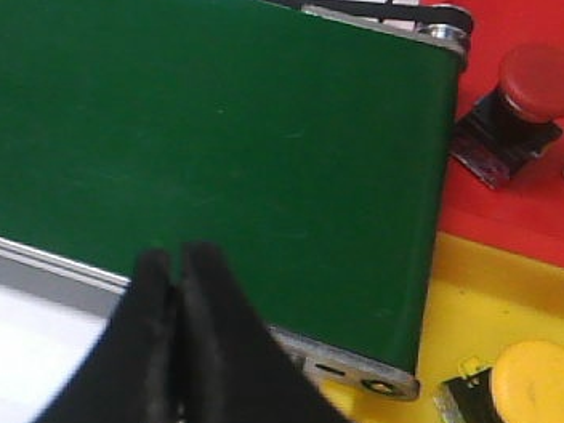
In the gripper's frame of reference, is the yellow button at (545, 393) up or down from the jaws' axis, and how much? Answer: down 0.126 meters
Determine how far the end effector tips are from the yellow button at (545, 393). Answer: roughly 0.221 meters
